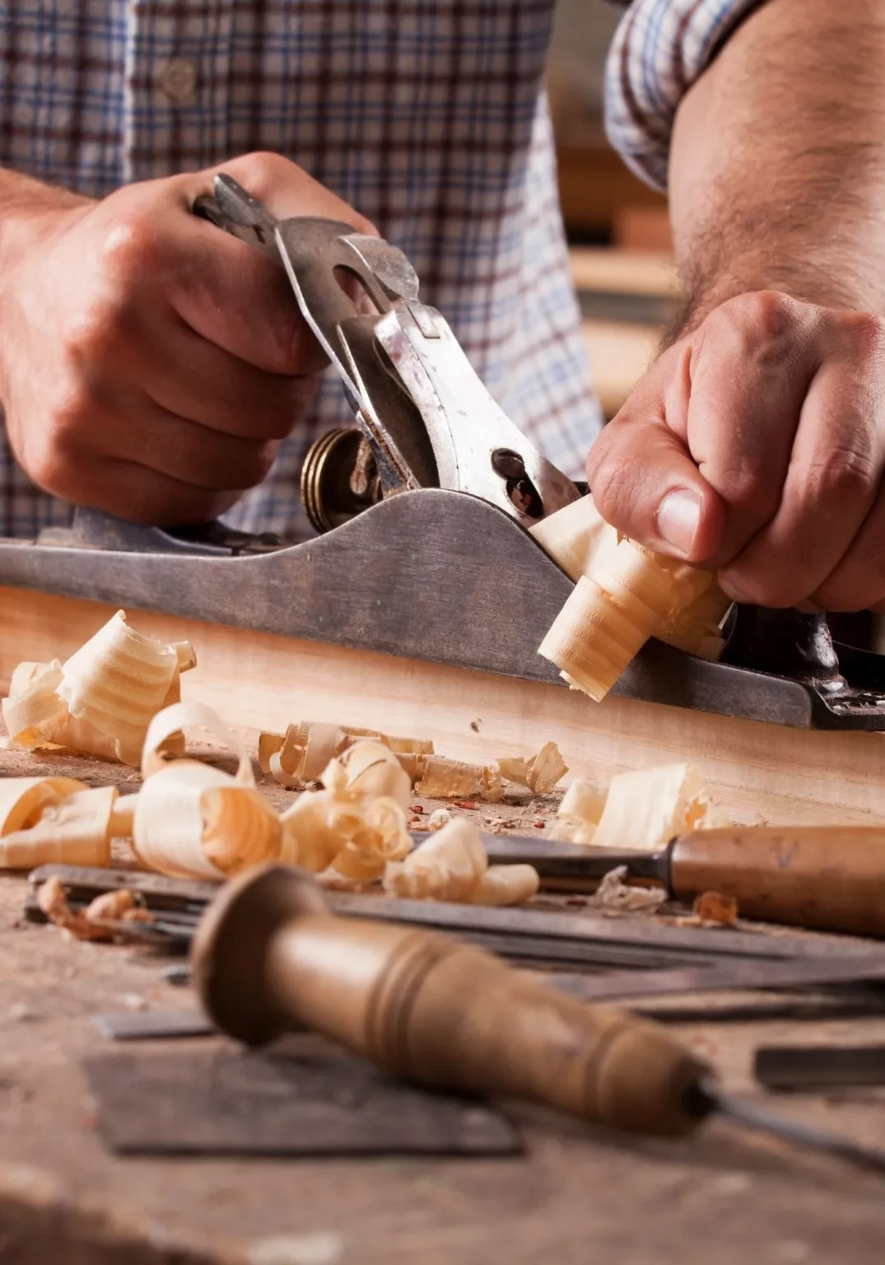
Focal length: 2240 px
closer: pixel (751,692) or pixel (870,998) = Pixel (870,998)
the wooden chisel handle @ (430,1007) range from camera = 0.493 metres
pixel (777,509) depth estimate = 0.730 metres
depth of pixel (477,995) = 0.492 metres
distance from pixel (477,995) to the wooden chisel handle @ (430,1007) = 0.011 metres
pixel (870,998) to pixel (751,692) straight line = 0.188 metres
